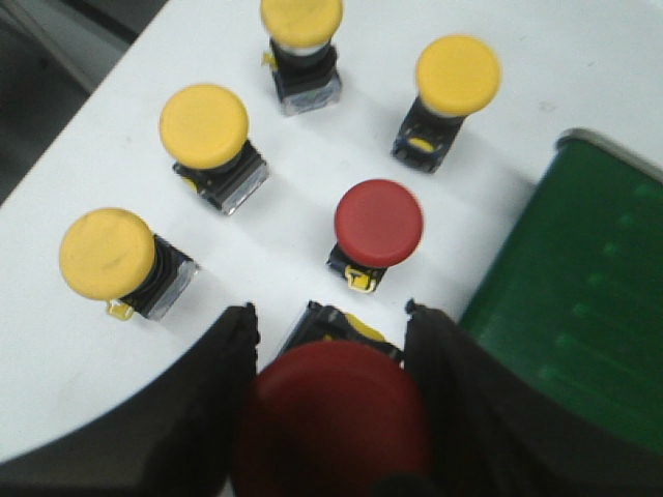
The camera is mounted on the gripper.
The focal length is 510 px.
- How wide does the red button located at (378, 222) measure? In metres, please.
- 0.037 metres.
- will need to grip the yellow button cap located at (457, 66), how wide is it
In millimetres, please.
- 37 millimetres.
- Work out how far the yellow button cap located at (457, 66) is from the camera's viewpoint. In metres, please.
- 0.229 metres.
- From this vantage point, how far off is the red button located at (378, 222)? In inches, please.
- 8.4 inches.
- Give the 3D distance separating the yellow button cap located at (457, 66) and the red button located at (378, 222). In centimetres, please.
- 8.0 centimetres.
